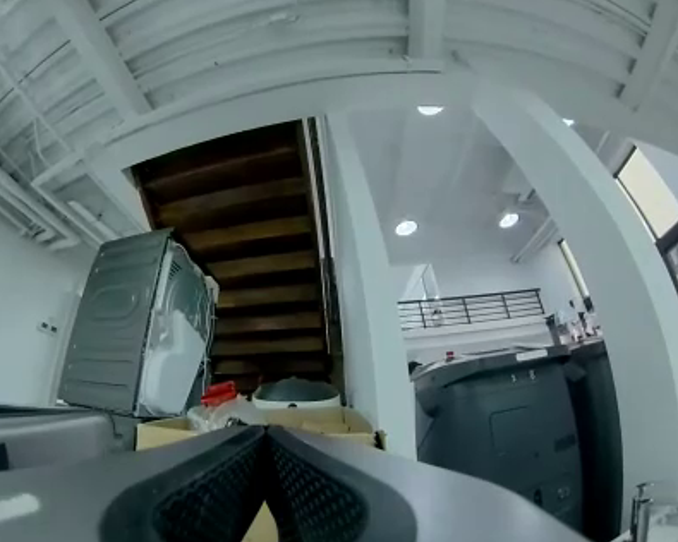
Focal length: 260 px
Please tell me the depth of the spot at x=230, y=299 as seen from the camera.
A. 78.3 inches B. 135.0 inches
A

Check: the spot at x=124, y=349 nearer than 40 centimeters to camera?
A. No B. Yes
A

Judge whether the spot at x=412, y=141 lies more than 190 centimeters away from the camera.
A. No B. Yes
B

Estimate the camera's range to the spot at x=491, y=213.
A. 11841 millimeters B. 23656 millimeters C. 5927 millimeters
C

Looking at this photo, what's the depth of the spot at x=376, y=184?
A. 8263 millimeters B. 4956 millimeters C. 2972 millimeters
B

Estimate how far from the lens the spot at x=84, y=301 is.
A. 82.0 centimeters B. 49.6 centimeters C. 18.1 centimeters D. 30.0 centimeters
A

